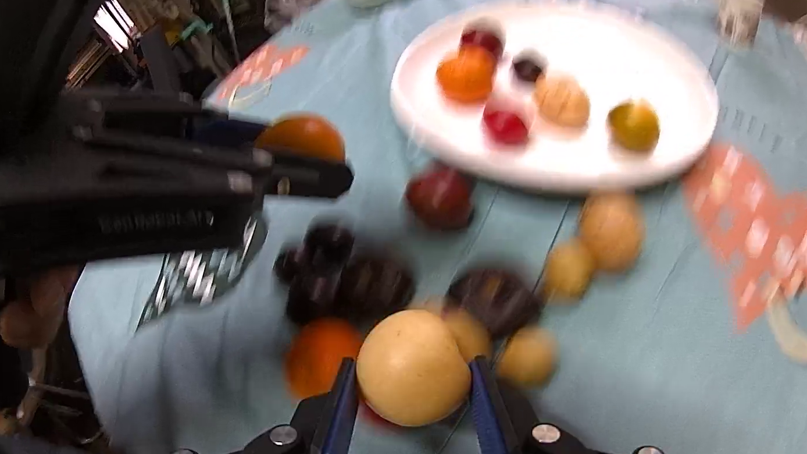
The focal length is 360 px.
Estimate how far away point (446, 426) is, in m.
0.165
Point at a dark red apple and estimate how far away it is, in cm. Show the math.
Pixel: (438, 194)
Endpoints: (404, 198), (471, 198)
Span in the image = 471 − 404 = 67 px
Actual span ≈ 3.8 cm
Distance = focal length × actual span ÷ span in the image = 360 × 3.8 ÷ 67 = 20.4 cm
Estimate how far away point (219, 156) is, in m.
0.085
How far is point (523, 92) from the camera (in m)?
0.247
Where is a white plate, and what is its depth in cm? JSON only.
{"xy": [619, 57], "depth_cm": 23.8}
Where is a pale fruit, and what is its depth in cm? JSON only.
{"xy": [413, 373], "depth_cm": 10.3}
